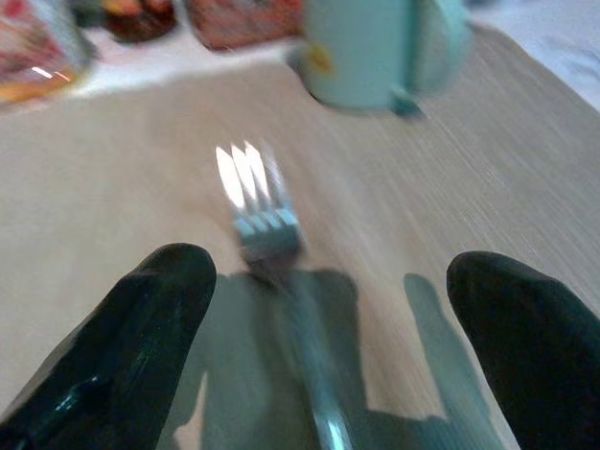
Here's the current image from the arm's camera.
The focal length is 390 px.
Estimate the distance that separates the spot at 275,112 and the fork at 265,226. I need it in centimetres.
9.6 centimeters
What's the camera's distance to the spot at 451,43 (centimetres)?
19.0 centimeters
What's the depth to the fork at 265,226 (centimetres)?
17.9 centimeters
